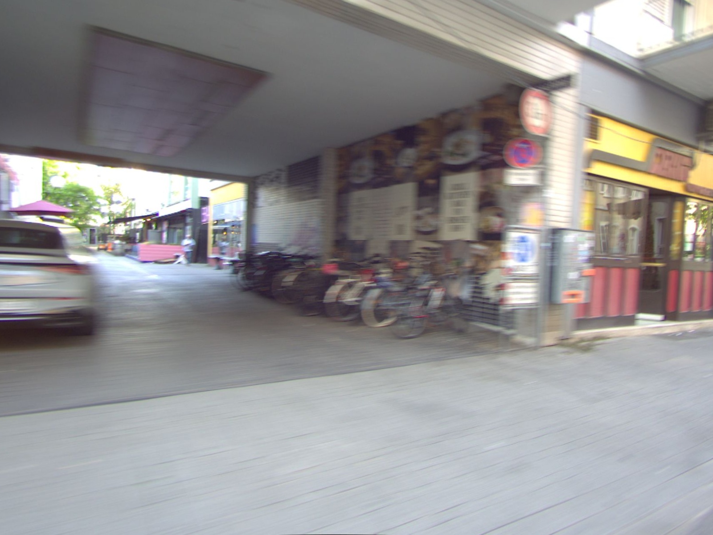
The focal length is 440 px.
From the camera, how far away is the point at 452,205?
333 inches

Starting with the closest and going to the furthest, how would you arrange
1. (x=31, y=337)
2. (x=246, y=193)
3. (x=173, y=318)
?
1. (x=31, y=337)
2. (x=173, y=318)
3. (x=246, y=193)

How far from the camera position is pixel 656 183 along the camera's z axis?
8.58 m

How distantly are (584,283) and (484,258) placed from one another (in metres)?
1.63

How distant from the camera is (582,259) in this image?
6662 mm

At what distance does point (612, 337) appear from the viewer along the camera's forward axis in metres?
7.68

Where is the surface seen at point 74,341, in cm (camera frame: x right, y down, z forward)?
(-340, 86, 513)

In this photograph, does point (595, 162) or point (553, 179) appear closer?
point (553, 179)

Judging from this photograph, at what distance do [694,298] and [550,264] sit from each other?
19.2 ft

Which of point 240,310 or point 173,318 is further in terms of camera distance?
point 240,310

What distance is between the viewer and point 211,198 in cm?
2368

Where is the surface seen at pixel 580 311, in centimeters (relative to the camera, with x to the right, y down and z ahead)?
(376, 71, 756)

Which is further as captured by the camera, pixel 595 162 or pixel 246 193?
pixel 246 193

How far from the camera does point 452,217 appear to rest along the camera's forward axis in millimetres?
8431

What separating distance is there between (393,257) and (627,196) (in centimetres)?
470

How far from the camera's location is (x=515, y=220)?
7250mm

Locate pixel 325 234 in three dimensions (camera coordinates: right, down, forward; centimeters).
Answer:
(-89, -89, 1215)

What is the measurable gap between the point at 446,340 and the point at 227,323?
3.42 metres

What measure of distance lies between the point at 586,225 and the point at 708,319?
16.9 feet

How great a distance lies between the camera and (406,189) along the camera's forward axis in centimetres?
956

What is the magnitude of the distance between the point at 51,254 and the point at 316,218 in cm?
805

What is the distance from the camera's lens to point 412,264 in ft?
30.7

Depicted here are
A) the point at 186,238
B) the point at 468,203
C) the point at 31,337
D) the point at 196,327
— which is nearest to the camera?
the point at 31,337
